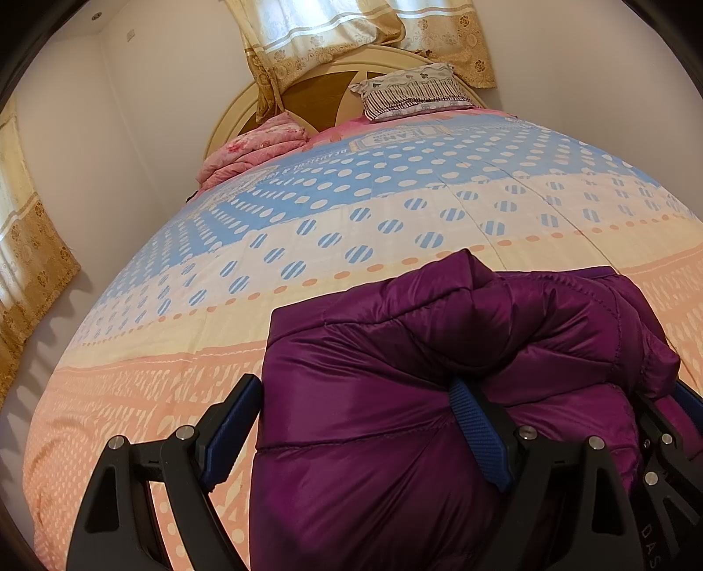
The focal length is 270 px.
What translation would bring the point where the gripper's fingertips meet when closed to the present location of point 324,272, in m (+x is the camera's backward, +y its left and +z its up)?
(-0.139, 0.030, 0.065)

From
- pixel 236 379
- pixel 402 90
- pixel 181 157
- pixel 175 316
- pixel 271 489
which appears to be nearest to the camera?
pixel 271 489

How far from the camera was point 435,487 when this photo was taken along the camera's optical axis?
0.228ft

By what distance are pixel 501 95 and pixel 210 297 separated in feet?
6.177

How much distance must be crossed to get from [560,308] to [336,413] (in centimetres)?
9.5

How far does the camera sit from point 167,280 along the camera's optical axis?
0.402 metres

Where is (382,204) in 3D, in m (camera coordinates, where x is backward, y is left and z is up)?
(-0.352, -0.037, 0.135)

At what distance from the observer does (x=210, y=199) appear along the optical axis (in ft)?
2.820

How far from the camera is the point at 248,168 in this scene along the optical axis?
106.4 cm

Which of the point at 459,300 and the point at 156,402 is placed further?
the point at 156,402

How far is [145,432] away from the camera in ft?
0.575

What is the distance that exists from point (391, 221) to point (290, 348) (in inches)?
9.44

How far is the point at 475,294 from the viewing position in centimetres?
8.7

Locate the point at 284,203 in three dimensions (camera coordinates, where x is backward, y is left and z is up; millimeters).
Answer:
(-477, 133, 188)

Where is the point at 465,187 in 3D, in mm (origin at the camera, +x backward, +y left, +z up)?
(-332, -156, 162)

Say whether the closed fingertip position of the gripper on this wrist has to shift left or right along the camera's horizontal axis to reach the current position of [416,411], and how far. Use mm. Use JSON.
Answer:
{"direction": "right", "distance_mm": 23}

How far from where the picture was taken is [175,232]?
0.704 meters

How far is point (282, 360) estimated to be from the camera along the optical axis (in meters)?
0.112

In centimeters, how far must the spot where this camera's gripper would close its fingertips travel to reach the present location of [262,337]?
12.3

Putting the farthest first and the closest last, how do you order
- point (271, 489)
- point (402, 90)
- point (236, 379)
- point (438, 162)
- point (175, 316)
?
point (402, 90) → point (438, 162) → point (175, 316) → point (236, 379) → point (271, 489)

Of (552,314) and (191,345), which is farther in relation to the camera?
(191,345)

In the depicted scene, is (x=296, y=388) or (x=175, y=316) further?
(x=175, y=316)

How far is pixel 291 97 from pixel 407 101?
696 millimetres

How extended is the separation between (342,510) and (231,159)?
1373 mm

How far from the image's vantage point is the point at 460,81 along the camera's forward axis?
108.9 centimetres

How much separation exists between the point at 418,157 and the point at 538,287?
0.495 metres

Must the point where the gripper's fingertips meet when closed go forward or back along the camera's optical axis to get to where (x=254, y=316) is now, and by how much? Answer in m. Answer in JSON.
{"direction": "forward", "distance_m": 0.120}
